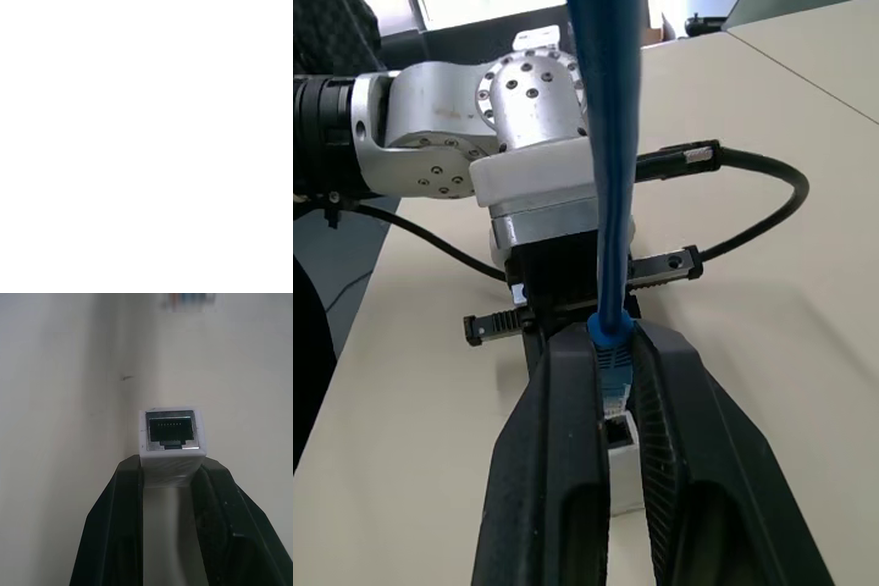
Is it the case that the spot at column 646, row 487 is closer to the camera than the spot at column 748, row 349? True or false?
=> True.
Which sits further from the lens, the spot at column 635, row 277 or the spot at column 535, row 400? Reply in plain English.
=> Of the spot at column 535, row 400 and the spot at column 635, row 277, the one with the larger depth is the spot at column 635, row 277.
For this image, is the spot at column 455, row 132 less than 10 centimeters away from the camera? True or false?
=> False.
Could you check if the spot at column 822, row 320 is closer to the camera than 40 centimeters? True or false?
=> True.
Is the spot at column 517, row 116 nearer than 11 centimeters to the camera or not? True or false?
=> False.
